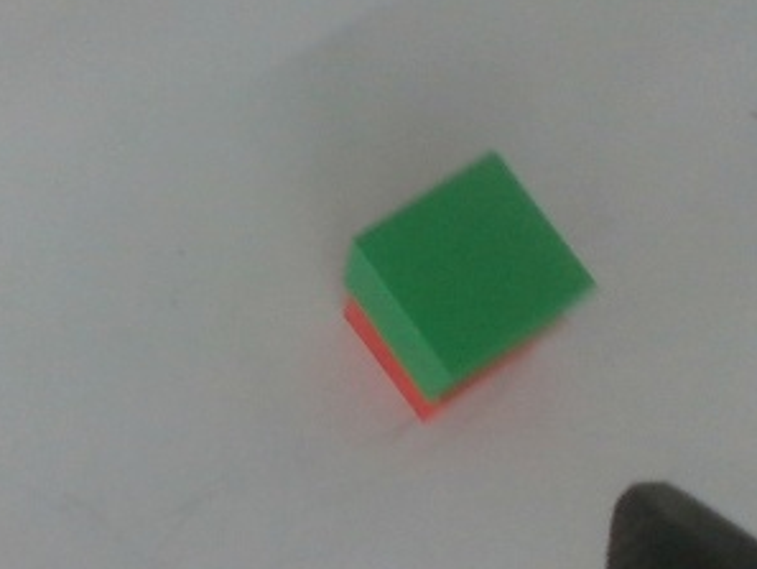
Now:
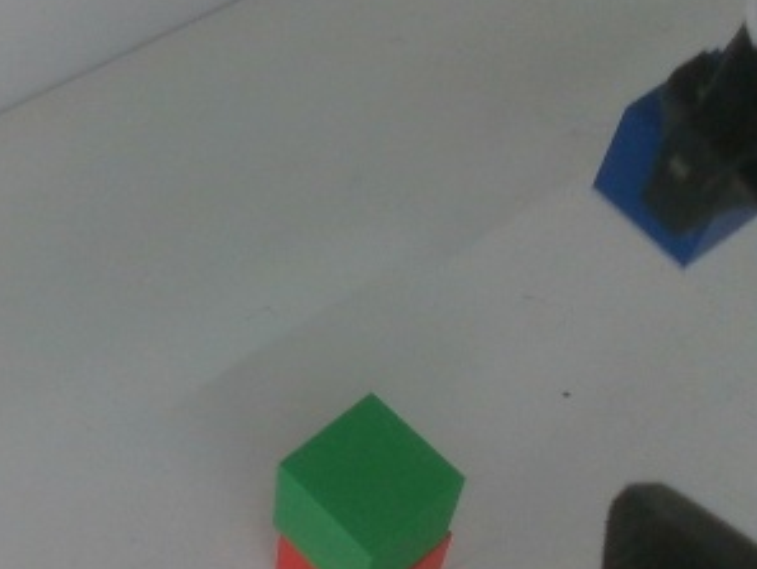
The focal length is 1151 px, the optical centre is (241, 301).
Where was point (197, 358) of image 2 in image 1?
[281, 14]
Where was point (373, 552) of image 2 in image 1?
[453, 377]
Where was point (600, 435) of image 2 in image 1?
out of view
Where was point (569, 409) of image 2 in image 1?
out of view
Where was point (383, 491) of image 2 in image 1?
[480, 296]
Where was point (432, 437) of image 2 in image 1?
[567, 153]
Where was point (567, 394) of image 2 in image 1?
out of view
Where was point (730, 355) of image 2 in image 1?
out of view
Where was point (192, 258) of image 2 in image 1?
out of view
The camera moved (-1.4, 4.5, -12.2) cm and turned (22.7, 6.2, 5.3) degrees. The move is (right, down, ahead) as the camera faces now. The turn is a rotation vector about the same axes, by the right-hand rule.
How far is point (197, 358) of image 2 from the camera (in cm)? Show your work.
Same point in image 1: (281, 14)
Lens distortion: small
With the camera's turn undone = (281, 14) rotated by (-22.7, -6.2, -5.3) degrees = (150, 480)
Parallax in y = 480 − 358 = 122 px
Pixels from centre = 480 − 301 = 179 px
Depth = (focal length × move down − pixels from centre × move ahead) ÷ parallax = (1151 × 4.5 − 179 × (-12.2)) ÷ 122 = (5179.5 − (-2183.8)) ÷ 122 = 7363.3 ÷ 122 = 60.4 cm
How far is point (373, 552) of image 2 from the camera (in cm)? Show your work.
Same point in image 1: (453, 377)
Lens distortion: small
With the camera's turn undone = (453, 377) rotated by (-22.7, -6.2, -5.3) degrees = (370, 852)
Parallax in y = 852 − 552 = 300 px
Pixels from centre = 852 − 301 = 551 px
Depth = (focal length × move down − pixels from centre × move ahead) ÷ parallax = (1151 × 4.5 − 551 × (-12.2)) ÷ 300 = (5179.5 − (-6722.2)) ÷ 300 = 11901.7 ÷ 300 = 39.7 cm
